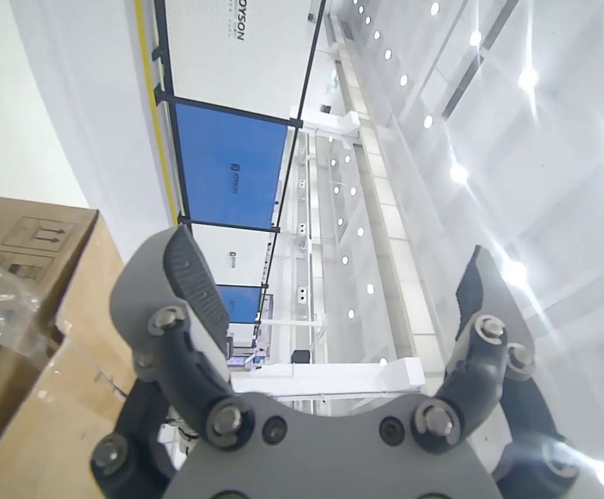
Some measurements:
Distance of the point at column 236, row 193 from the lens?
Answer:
3.02 m
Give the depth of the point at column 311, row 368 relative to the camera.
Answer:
5.42 m
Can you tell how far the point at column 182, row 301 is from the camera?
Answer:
0.09 m
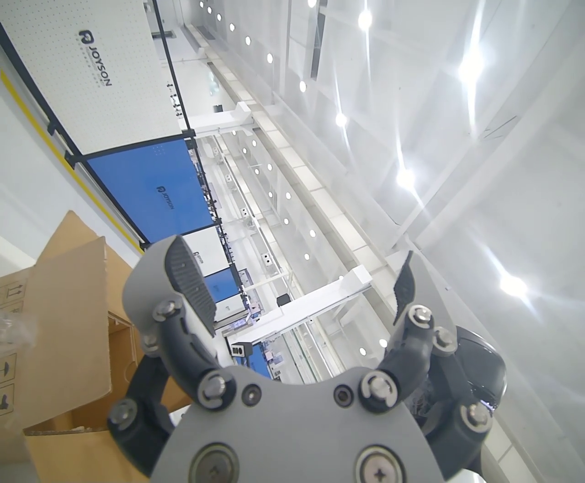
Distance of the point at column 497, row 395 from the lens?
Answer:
0.39 m
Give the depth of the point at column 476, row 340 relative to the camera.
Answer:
0.44 m
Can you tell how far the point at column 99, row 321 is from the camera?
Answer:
0.26 m
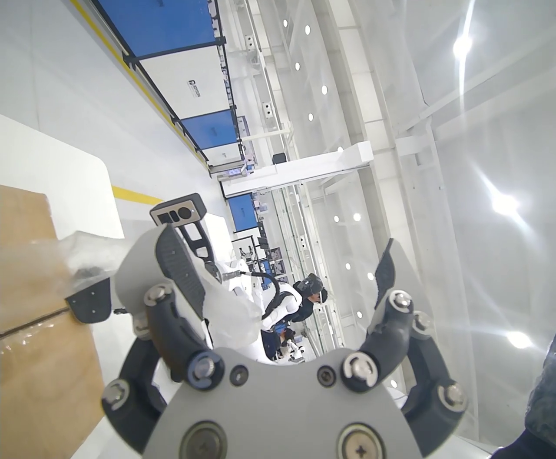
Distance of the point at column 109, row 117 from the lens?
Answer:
1.68 m
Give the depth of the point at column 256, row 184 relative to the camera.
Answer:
5.51 m
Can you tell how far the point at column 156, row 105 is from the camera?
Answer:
2.82 m
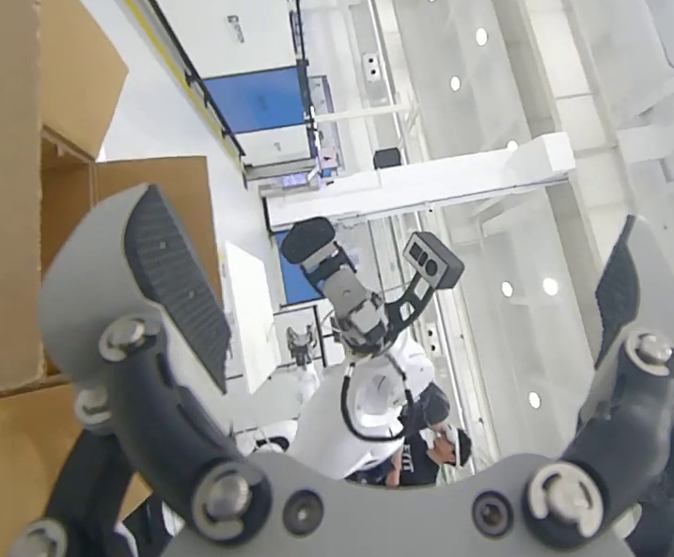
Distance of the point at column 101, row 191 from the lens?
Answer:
0.53 m
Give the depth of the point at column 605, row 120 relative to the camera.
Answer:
5.05 m
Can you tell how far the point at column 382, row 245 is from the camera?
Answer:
7.59 m
